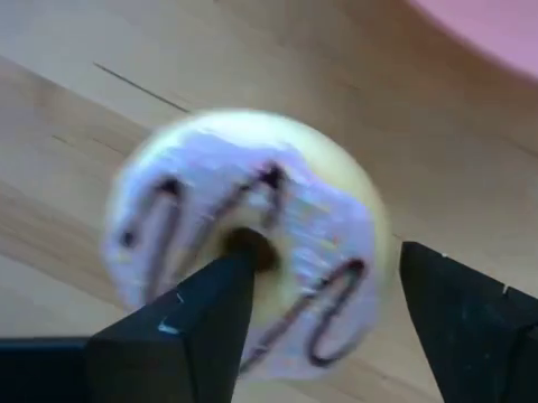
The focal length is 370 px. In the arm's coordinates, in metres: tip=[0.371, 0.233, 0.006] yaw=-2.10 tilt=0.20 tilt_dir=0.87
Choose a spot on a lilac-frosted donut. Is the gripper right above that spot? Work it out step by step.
Lilac-frosted donut: pixel (252, 242)
Going straight down, the gripper lands at: (335, 262)
Offset right in the image ≈ -0.020 m
Offset up in the image ≈ 0.010 m
Image right, in the arm's axes = (cos(yaw), sin(yaw)) = (cos(-2.10), sin(-2.10)) = (-0.505, -0.863)
Image up, in the arm's axes = (-sin(yaw), cos(yaw)) = (0.863, -0.505)
Move = offset right · image right + offset up · image up = -0.020 · (-0.505, -0.863) + 0.010 · (0.863, -0.505) = (0.019, 0.012) m
Goal = tip + move = (0.371, 0.233) + (0.019, 0.012) = (0.390, 0.245) m
Length of the move = √(0.019² + 0.012²) = 0.022 m
Lined up (within 0.02 m)? 0.022 ≥ 0.02, so no
